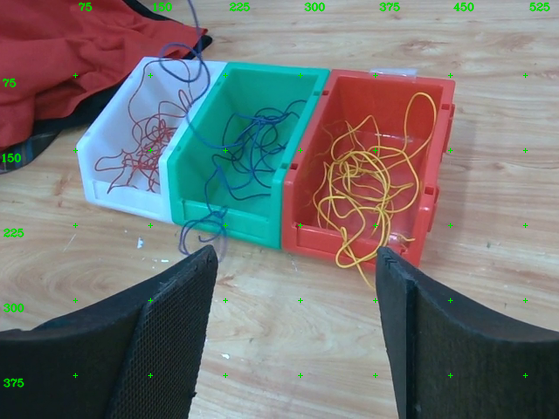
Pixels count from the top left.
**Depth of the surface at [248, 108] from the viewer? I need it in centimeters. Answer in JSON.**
{"result_cm": 45.4}

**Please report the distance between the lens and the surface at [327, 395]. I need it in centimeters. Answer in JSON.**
{"result_cm": 29.7}

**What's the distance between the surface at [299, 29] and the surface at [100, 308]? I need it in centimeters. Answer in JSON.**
{"result_cm": 54.9}

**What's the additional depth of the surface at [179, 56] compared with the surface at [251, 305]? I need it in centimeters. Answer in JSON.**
{"result_cm": 21.3}

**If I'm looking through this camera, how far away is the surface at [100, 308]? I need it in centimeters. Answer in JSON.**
{"result_cm": 9.1}

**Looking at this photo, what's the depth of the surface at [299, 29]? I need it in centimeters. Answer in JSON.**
{"result_cm": 55.1}

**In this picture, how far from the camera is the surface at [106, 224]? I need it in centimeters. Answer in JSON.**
{"result_cm": 45.4}

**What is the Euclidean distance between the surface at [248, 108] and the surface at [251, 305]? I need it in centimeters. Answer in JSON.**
{"result_cm": 23.4}

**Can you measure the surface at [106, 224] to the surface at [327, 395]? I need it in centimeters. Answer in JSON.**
{"result_cm": 31.5}

